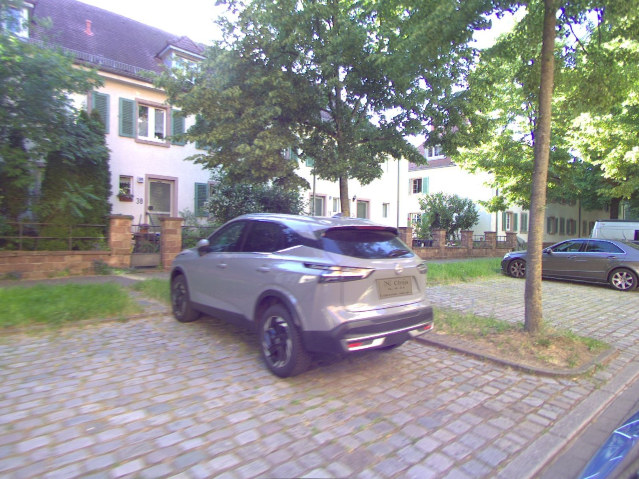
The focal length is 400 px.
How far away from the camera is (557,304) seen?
8491mm

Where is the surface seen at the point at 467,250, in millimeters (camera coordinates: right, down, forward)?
(8416, 584, 22874)

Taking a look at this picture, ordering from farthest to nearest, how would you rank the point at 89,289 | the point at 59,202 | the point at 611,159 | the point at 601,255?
the point at 611,159 > the point at 601,255 > the point at 59,202 > the point at 89,289

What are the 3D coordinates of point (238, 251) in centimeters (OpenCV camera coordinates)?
(-99, 14, 478)

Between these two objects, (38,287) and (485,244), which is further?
(485,244)

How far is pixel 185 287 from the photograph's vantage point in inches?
229

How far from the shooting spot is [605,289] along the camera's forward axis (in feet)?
37.1

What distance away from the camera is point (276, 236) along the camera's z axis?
4397mm

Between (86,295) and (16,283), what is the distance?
3502 millimetres

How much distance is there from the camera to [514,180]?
1927cm

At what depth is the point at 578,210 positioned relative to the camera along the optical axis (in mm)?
39698

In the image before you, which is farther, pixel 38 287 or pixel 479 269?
pixel 479 269

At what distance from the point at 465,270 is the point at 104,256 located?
10.8 metres

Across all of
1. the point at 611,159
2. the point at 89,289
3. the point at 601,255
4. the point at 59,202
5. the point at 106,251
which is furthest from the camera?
the point at 611,159

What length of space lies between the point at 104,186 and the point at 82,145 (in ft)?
4.45

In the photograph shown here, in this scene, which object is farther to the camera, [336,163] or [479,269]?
[479,269]

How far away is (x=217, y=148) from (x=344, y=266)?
24.1 ft

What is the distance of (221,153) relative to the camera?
9567mm

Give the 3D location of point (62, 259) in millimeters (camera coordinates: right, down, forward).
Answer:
(-6428, 482, 9735)

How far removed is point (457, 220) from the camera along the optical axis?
1066 inches

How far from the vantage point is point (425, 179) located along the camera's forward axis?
105ft

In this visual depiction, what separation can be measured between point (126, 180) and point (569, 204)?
127ft

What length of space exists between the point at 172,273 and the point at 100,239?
5555 millimetres
